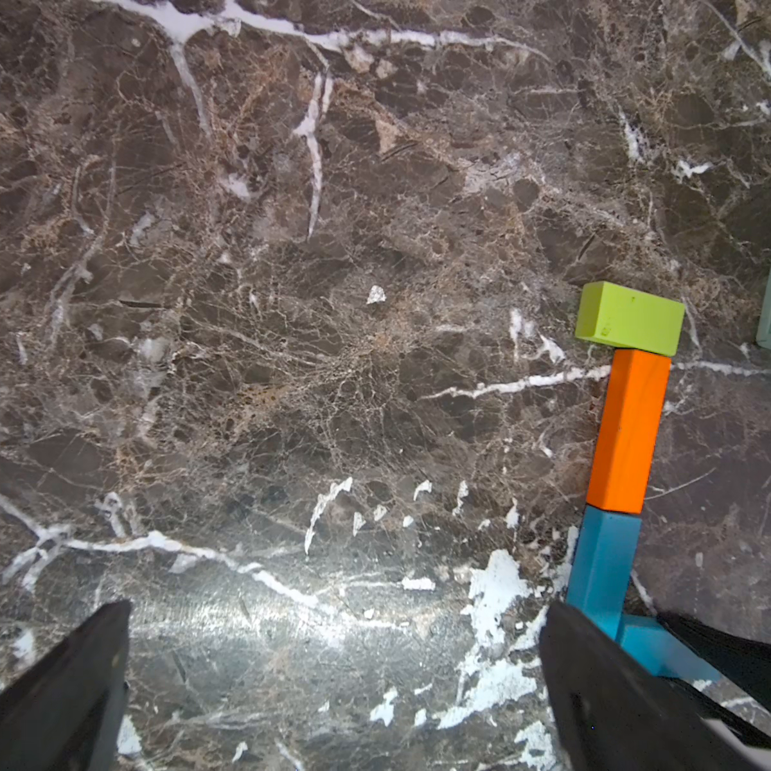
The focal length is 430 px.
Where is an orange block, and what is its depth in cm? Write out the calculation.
Pixel: (639, 371)
Opposite edges: (612, 511), (644, 352)
Apparent size = √((644 - 612)² + (511 - 352)²) = 162 px
Actual size ≈ 9.0 cm
Distance = focal length × actual size / apparent size = 430 × 9.0 / 162 = 23.9 cm
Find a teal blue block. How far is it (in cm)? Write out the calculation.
Pixel: (609, 531)
Opposite edges: (572, 565), (629, 578)
Apparent size = √((629 - 572)² + (578 - 565)²) = 58 px
Actual size ≈ 3.4 cm
Distance = focal length × actual size / apparent size = 430 × 3.4 / 58 = 25.2 cm
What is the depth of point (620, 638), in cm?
26.4
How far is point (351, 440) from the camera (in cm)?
22.6
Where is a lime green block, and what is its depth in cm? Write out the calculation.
Pixel: (626, 317)
Opposite edges: (623, 348), (636, 291)
Apparent size = √((636 - 623)² + (348 - 291)²) = 58 px
Actual size ≈ 3.1 cm
Distance = focal length × actual size / apparent size = 430 × 3.1 / 58 = 23.0 cm
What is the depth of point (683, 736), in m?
0.06
